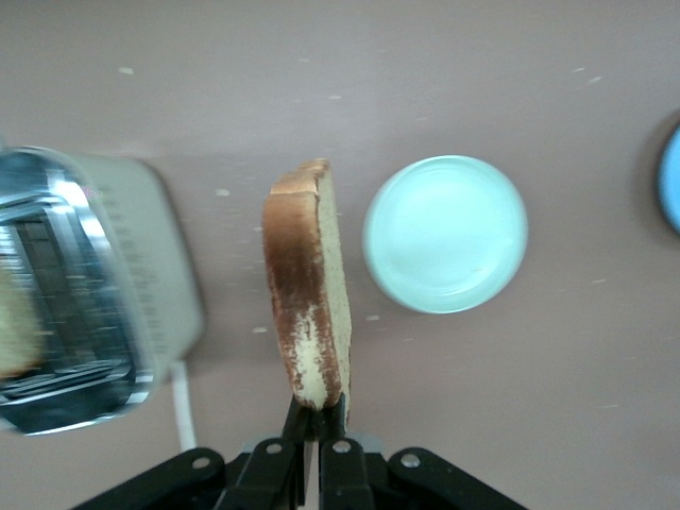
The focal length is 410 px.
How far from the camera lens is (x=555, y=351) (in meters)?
0.567

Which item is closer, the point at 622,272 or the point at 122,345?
the point at 122,345

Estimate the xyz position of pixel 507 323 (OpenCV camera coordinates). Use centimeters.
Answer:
(22.3, 8.7, 55.8)

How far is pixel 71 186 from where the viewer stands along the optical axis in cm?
33.6

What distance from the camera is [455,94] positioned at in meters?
0.503

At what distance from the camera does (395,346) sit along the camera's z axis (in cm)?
56.1

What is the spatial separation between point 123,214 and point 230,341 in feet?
0.794

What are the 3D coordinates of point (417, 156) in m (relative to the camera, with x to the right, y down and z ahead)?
(0.092, -0.129, 0.515)

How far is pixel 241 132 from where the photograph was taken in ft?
1.659

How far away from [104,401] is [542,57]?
0.606 meters

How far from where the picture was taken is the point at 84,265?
0.352 m

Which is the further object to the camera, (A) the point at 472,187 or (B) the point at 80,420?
(A) the point at 472,187

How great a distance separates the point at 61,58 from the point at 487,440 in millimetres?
748

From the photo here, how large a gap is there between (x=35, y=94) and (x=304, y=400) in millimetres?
561

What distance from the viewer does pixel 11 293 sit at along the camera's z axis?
0.335 m

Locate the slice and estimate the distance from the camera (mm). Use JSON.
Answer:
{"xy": [308, 288], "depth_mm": 135}

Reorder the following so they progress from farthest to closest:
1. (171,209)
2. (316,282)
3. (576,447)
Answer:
1. (576,447)
2. (171,209)
3. (316,282)

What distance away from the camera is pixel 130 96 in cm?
49.6
